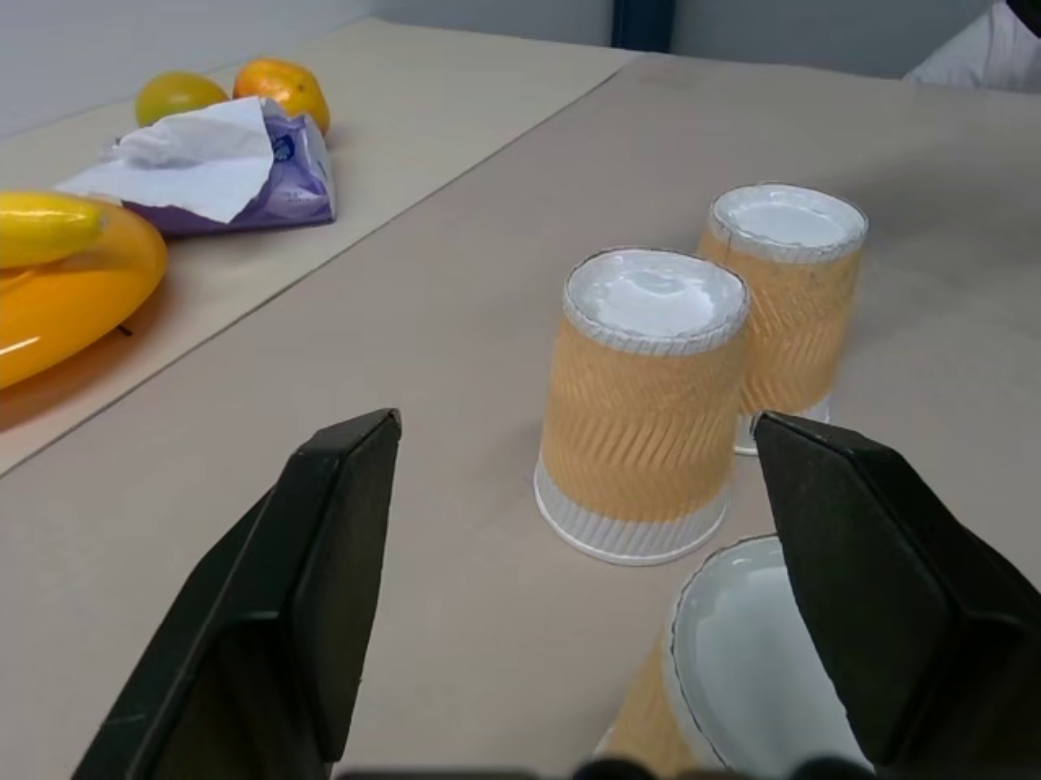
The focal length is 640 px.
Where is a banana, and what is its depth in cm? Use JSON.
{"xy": [44, 226], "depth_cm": 27.8}
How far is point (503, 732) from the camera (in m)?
0.174
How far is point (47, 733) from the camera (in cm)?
17.7
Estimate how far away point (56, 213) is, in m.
0.279
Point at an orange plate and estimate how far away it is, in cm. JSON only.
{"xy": [62, 304], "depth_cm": 28.4}
